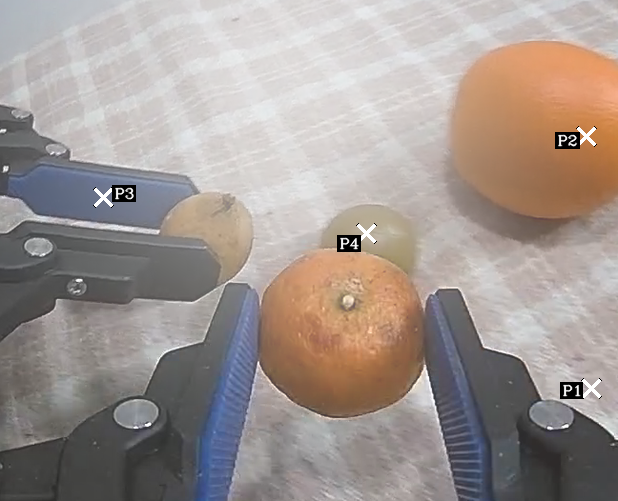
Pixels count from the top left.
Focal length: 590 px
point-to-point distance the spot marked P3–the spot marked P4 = 8.5 centimeters
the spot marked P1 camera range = 17.2 centimeters
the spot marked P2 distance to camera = 17.0 centimeters
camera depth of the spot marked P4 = 19.3 centimeters
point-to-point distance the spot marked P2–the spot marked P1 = 8.2 centimeters
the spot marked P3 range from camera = 17.0 centimeters
